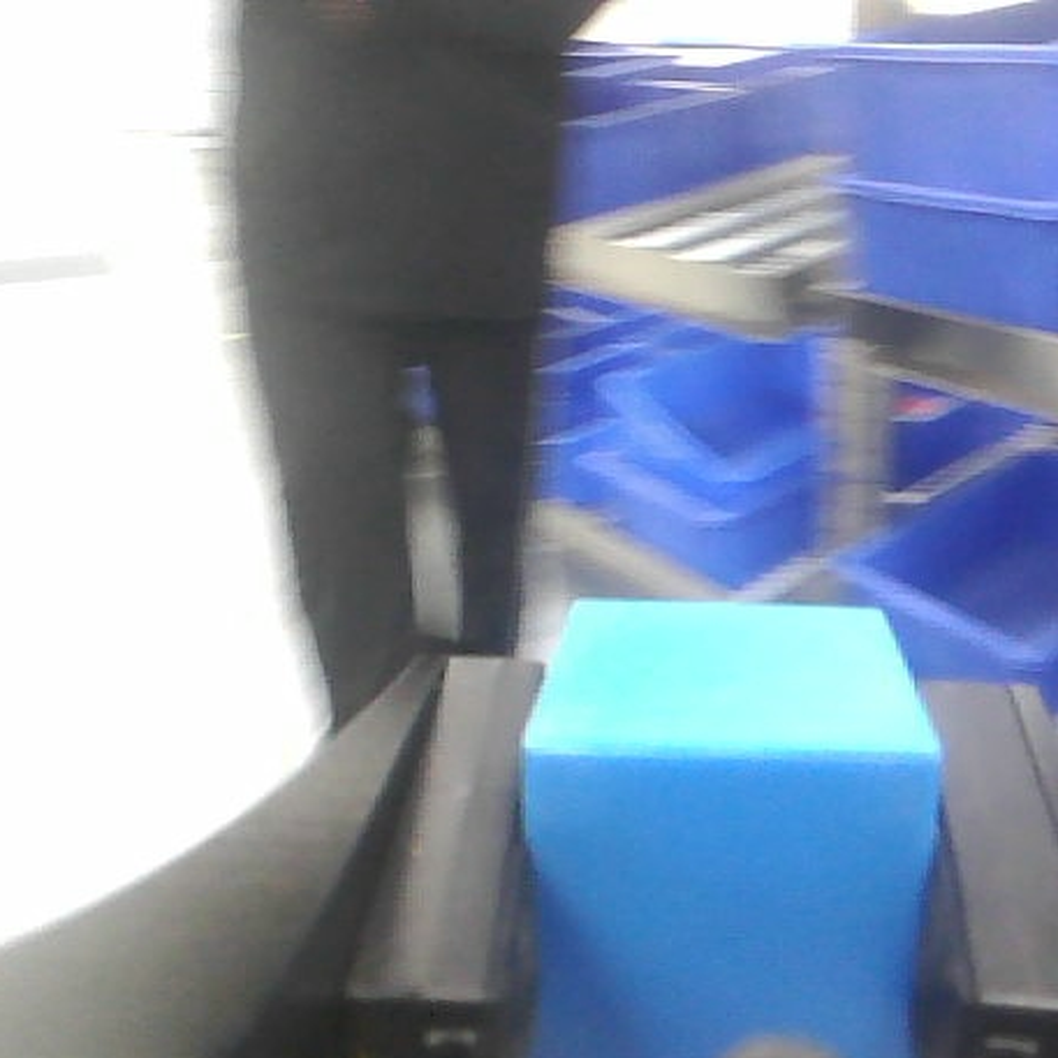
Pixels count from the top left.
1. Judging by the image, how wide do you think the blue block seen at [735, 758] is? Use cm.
3.3 centimetres
